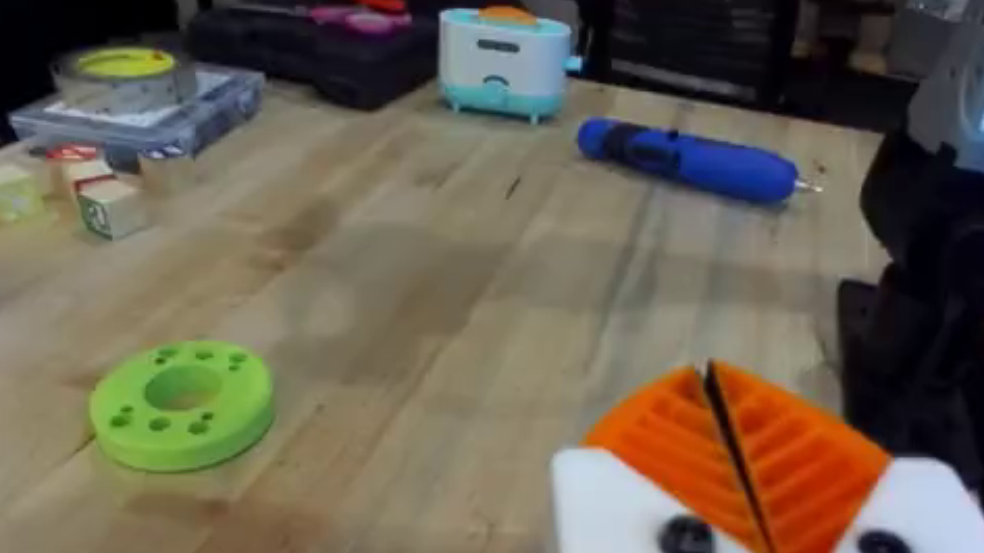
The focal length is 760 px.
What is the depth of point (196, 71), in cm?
73.2
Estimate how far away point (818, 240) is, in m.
0.639
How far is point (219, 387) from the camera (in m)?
0.407
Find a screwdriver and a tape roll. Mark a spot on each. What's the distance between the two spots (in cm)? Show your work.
Screwdriver: at (739, 171), depth ≈ 67.3 cm
Tape roll: at (119, 80), depth ≈ 62.4 cm
Difference in the image plane ≈ 52.9 cm
Depth difference = 67.3 - 62.4 = 4.9 cm
Straight-line distance = √(difference in the image plane² + depth difference²) = √(52.9² + 4.9²) = 53.1 cm
